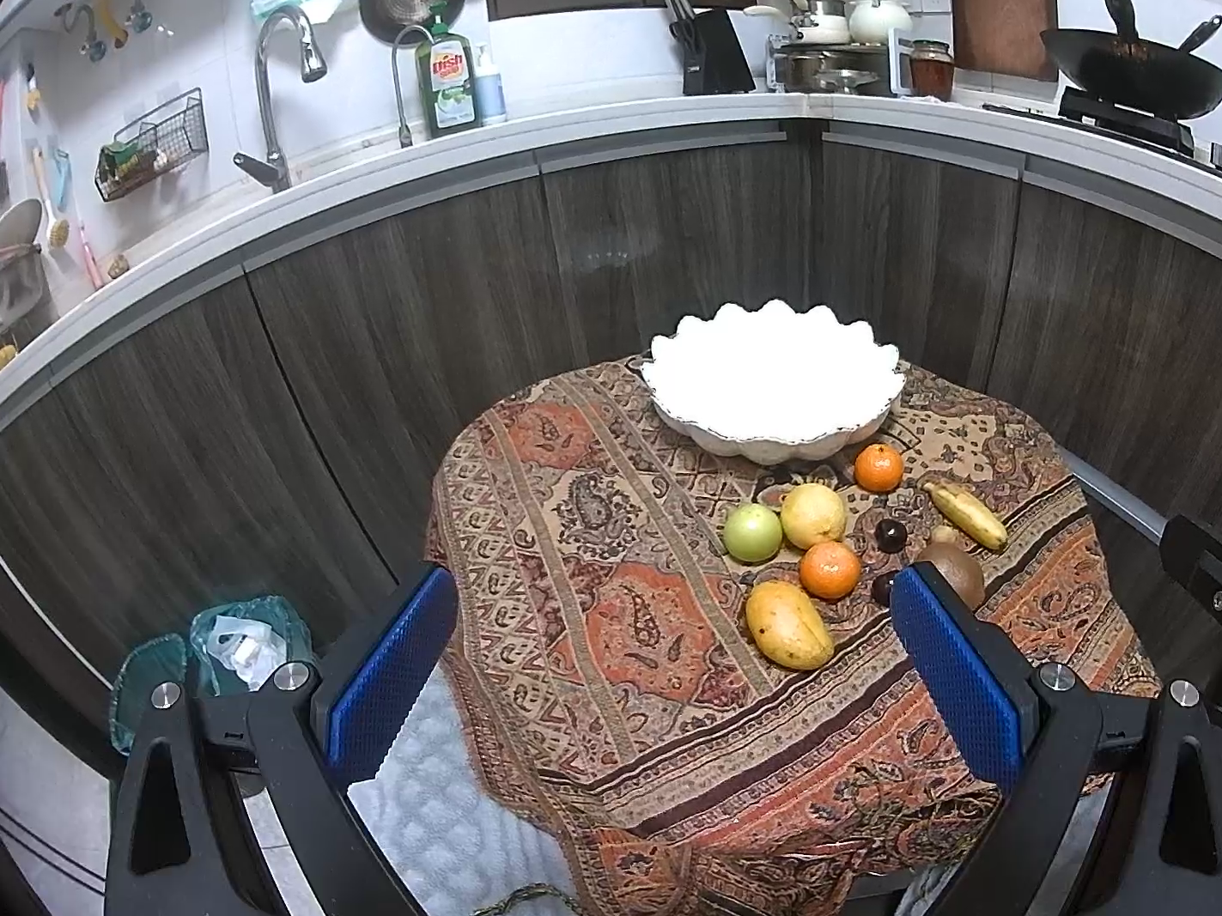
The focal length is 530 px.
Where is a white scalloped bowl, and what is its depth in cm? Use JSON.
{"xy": [744, 384], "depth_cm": 63.3}
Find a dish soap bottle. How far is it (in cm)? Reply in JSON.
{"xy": [444, 62], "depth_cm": 79.2}
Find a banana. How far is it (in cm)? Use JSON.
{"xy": [954, 500], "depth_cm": 42.5}
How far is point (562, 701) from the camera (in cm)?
32.3
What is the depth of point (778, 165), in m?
0.768
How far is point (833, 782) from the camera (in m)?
0.260
